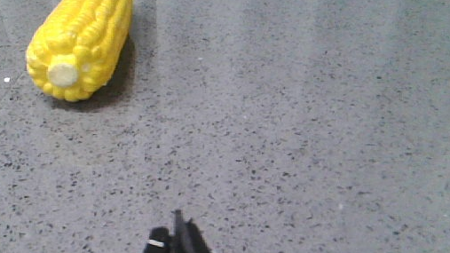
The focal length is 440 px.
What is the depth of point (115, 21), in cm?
27.1
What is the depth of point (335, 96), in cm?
26.5
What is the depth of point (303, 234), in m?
0.177
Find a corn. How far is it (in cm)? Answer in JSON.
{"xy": [74, 50], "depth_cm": 23.5}
